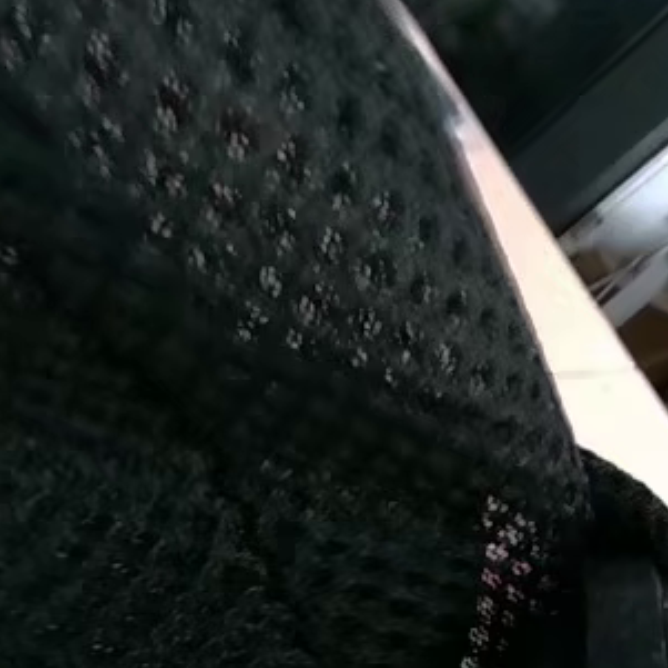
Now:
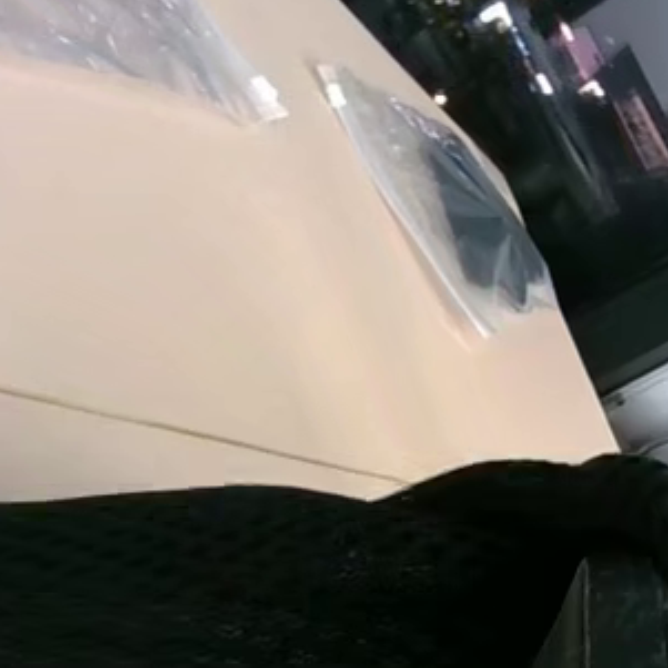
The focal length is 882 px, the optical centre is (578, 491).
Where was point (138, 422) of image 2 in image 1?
out of view
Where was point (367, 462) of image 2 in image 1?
hidden
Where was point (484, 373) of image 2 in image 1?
hidden
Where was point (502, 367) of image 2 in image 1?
hidden
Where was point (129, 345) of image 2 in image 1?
out of view
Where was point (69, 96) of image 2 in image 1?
out of view
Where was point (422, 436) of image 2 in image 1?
hidden
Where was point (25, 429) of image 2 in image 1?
out of view
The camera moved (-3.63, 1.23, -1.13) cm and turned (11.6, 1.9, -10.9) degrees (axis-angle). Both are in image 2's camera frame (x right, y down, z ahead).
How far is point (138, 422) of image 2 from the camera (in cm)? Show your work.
In image 1: out of view, so can't triangulate
Depth by eye ~ 23.6 cm
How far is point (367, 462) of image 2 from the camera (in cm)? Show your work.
In image 1: hidden, so can't triangulate
Depth by eye ~ 34.6 cm
